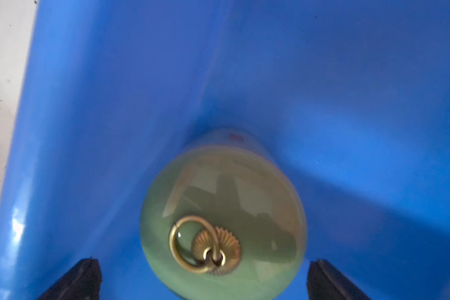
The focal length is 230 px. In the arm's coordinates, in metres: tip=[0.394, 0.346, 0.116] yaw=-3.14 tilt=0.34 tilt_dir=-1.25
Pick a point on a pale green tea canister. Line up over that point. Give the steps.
Pale green tea canister: at (222, 201)
Spot straight below the gripper: (210, 269)
Offset right in the image ≈ 0.005 m
Offset up in the image ≈ 0.028 m
Image right, in the arm's axes = (cos(yaw), sin(yaw)) = (cos(-3.14), sin(-3.14)) = (-1.000, -0.002)
Image up, in the arm's axes = (-sin(yaw), cos(yaw)) = (0.002, -1.000)
Move = offset right * image right + offset up * image up = 0.005 * (-1.000, -0.002) + 0.028 * (0.002, -1.000) = (-0.005, -0.028) m
Goal = tip + move = (0.394, 0.346) + (-0.005, -0.028) = (0.389, 0.318) m
Length of the move = sqrt((-0.005)^2 + (-0.028)^2) = 0.028 m
Lined up before moving (within 0.02 m)? 0.028 >= 0.02, so no
